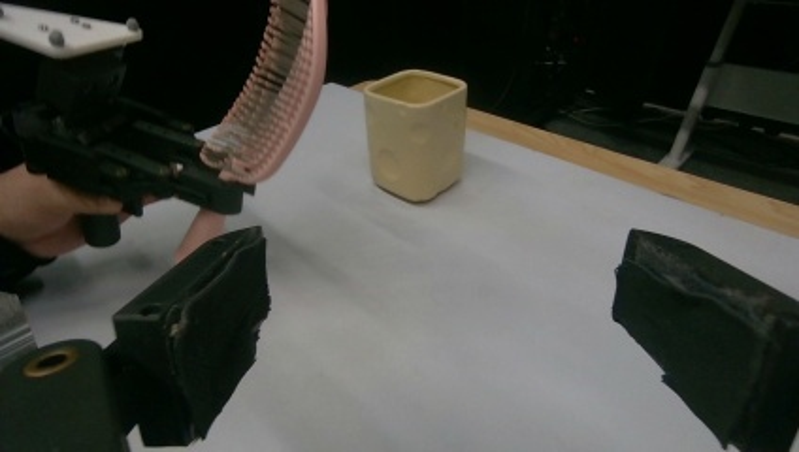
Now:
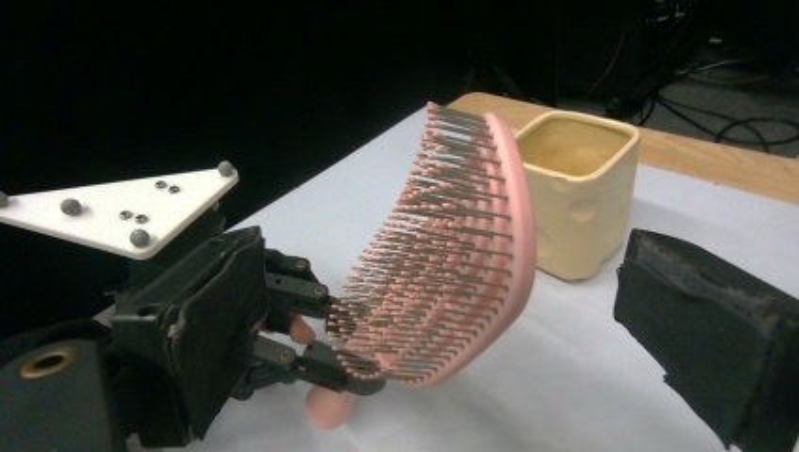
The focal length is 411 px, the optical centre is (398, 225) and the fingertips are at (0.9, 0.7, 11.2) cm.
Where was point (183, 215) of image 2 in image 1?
[92, 40]
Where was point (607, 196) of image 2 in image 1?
[437, 126]
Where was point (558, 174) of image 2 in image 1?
[401, 102]
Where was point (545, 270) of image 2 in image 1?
[396, 193]
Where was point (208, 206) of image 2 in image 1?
[113, 44]
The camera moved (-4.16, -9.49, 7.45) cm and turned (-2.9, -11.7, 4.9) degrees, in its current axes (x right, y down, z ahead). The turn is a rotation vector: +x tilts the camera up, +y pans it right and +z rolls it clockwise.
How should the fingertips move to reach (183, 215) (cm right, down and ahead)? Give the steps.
Same point in image 1: (92, 40)
Lens distortion: small
Without the rotation = (92, 40) rotated by (2.9, 11.7, -4.9) degrees = (189, 60)
Shift in y = 60 − 215 = -155 px
Pixels from centre = 60 − 225 = -165 px
Depth = (focal length × move down − pixels from centre × move ahead) ÷ shift = (411 × (-9.49) − (-165) × 7.45) ÷ (-155) = (-3900.39 − (-1229.25)) ÷ (-155) = -2671.14 ÷ (-155) = 17.2 cm
Right of the camera = (x − centre x) × depth ÷ focal length = (183 − 398) × 17.2 ÷ 411 = -9.0 cm
Down from the camera = (y − centre y) × depth ÷ focal length = (215 − 225) × 17.2 ÷ 411 = -0.4 cm
Offset = (right, down, depth) − fingertips = (-9.0, -0.4, 17.2) − (0.9, 0.7, 11.2) = (-9.9, -1.1, 6.0) cm
Between the fingers? no
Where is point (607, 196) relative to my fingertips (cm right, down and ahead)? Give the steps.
Same point in image 1: (437, 126)
Lens distortion: small
Without the rotation = (437, 126) rotated by (2.9, 11.7, -4.9) degrees = (516, 92)
Shift in y = 92 − 196 = -104 px
Pixels from centre = 92 − 225 = -133 px
Depth = (focal length × move down − pixels from centre × move ahead) ÷ shift = (411 × (-9.49) − (-133) × 7.45) ÷ (-104) = (-3900.39 − (-990.85)) ÷ (-104) = -2909.54 ÷ (-104) = 28.0 cm
Right of the camera = (x − centre x) × depth ÷ focal length = (607 − 398) × 28.0 ÷ 411 = 14.2 cm
Down from the camera = (y − centre y) × depth ÷ focal length = (196 − 225) × 28.0 ÷ 411 = -2.0 cm
Offset = (right, down, depth) − fingertips = (14.2, -2.0, 28.0) − (0.9, 0.7, 11.2) = (13.3, -2.7, 16.8) cm
Between the fingers? no
